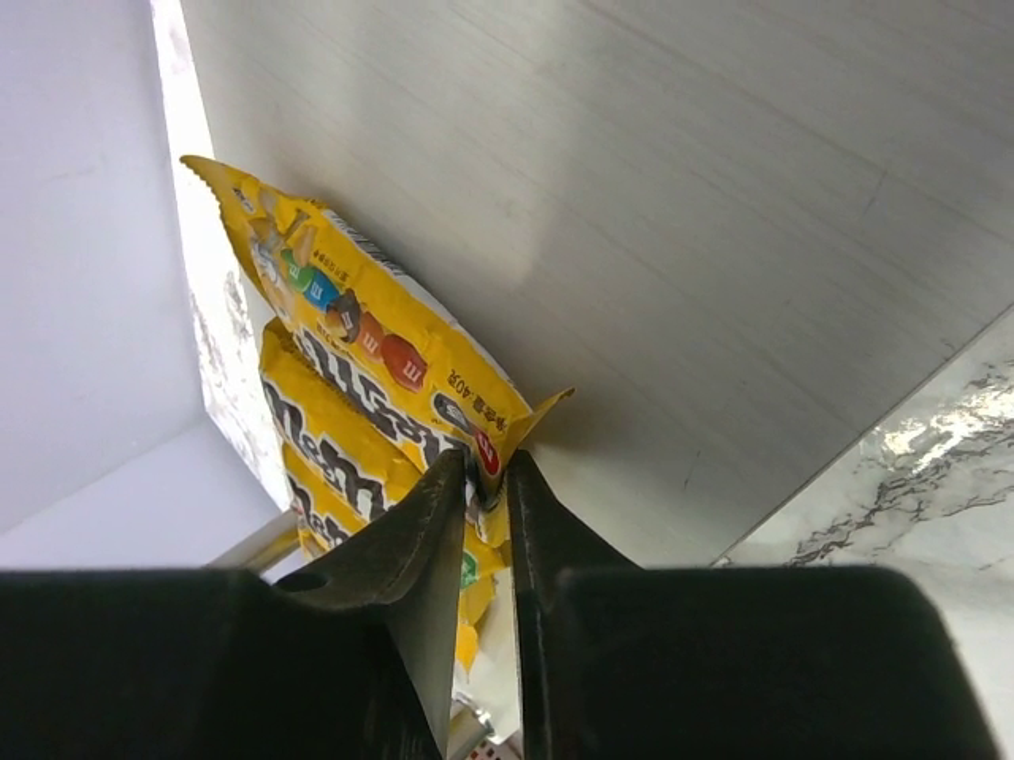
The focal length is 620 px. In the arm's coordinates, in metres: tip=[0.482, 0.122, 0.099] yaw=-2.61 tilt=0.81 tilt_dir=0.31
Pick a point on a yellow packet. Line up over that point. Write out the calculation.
Yellow packet: pixel (371, 331)
Spot straight below the gripper: (485, 465)
Gap right in the image ≈ -0.031 m
Gap up in the image ≈ 0.026 m
Image right, in the arm's axes = (cos(yaw), sin(yaw)) = (cos(-2.61), sin(-2.61)) = (-0.862, -0.507)
Image up, in the arm's axes = (-sin(yaw), cos(yaw)) = (0.507, -0.862)
Move = gap right * image right + gap up * image up = -0.031 * (-0.862, -0.507) + 0.026 * (0.507, -0.862) = (0.040, -0.007) m
Goal = tip + move = (0.482, 0.122) + (0.040, -0.007) = (0.522, 0.115) m
Length of the move = sqrt(0.040^2 + (-0.007)^2) = 0.041 m
Already lined up (within 0.02 m)? 0.041 >= 0.02, so no
